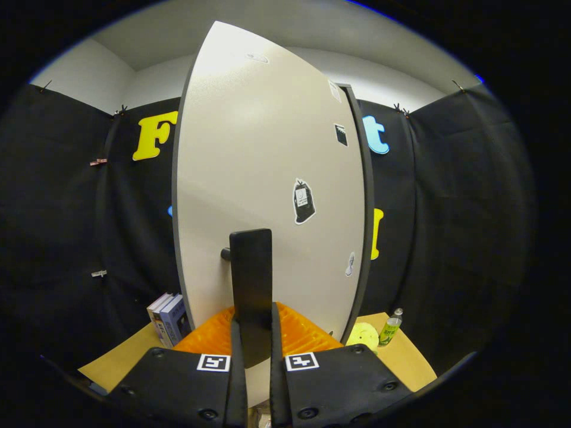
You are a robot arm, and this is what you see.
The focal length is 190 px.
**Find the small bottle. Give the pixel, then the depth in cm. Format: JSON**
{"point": [390, 327], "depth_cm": 49.4}

